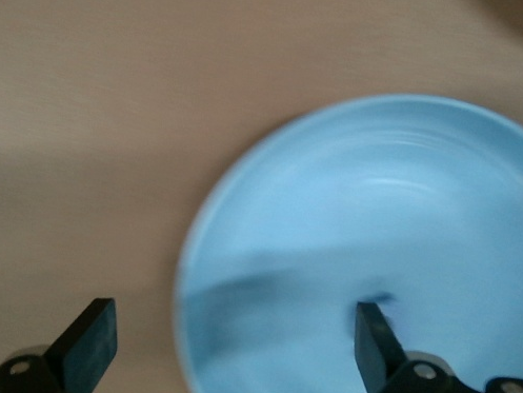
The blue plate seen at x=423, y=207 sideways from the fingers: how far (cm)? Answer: Right by 9.0 centimeters.
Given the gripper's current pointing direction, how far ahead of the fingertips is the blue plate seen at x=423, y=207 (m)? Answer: 0.040 meters.
